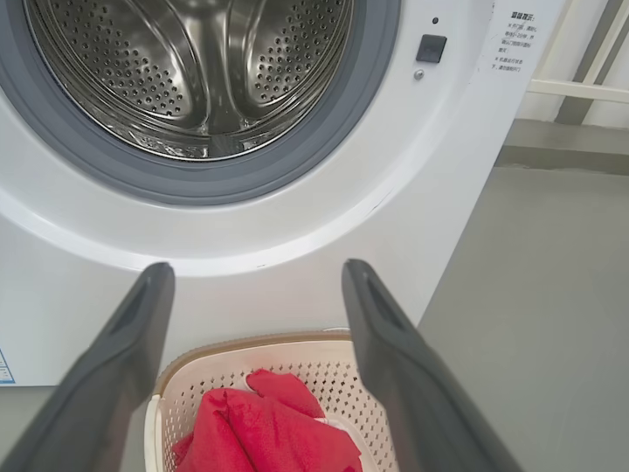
Looking through the camera, the cream basket located at (326, 358) is about 544 mm away.
Along the camera's viewing axis, the white washing machine located at (65, 284) is 425 mm out.
Between the white washing machine located at (65, 284) and the red clothes located at (265, 459), the distance is 265 mm.
The image puts the red clothes located at (265, 459) at a depth of 396 mm.
The distance between the lens and pixel (535, 465) is 592 mm.
Along the camera's viewing axis, pixel (5, 148) is 341 mm out.
The real-world distance between the cream basket located at (326, 358) and pixel (535, 465) is approximately 303 mm.
Pixel (594, 48) appears at a camera distance of 1416 mm.
